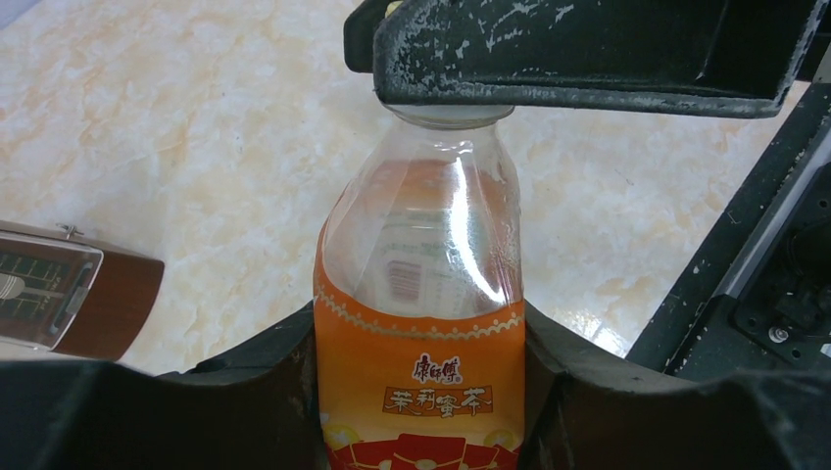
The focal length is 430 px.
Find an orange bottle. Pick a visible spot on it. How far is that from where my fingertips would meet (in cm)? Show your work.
Where the fingertips would meet: at (422, 290), depth ≈ 14.9 cm
Orange bottle: at (421, 324), depth ≈ 8.9 cm
Ahead = object depth − fingertip depth = 8.9 − 14.9 = -6.0 cm
Right of the fingertips ≈ 0.0 cm
Down from the fingertips ≈ 0.0 cm
Distance = √(ahead² + right² + down²) = √((-6.0)² + 0.0² + 0.0²) = 6.0 cm
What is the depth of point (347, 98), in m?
0.431
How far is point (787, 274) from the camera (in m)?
0.370
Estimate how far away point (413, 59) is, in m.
0.076
